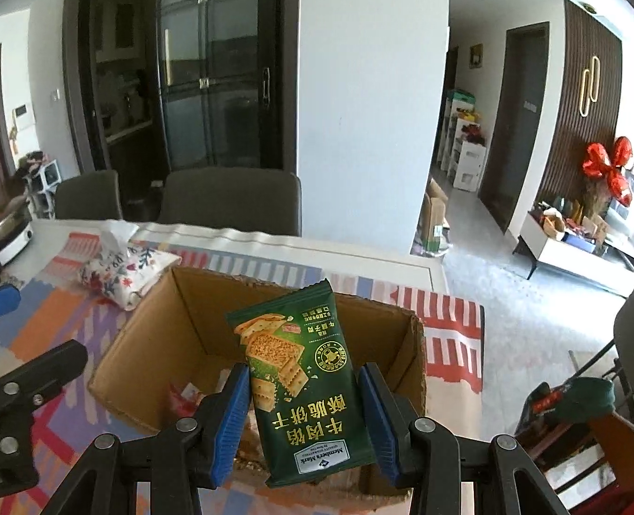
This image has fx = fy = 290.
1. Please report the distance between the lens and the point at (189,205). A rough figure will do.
Seen from the camera, the point at (189,205) lies at a depth of 26 inches.
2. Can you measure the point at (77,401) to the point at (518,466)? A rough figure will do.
Measured point to point, the point at (77,401) and the point at (518,466) are 18 inches apart.
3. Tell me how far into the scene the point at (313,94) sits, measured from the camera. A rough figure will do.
Seen from the camera, the point at (313,94) lies at a depth of 43 inches.
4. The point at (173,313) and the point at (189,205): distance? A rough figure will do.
The estimated distance from the point at (189,205) to the point at (173,313) is 18 inches.
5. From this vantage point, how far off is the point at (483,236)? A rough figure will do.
The point at (483,236) lies at roughly 87 inches from the camera.
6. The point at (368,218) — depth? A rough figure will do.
Looking through the camera, the point at (368,218) is about 55 inches away.
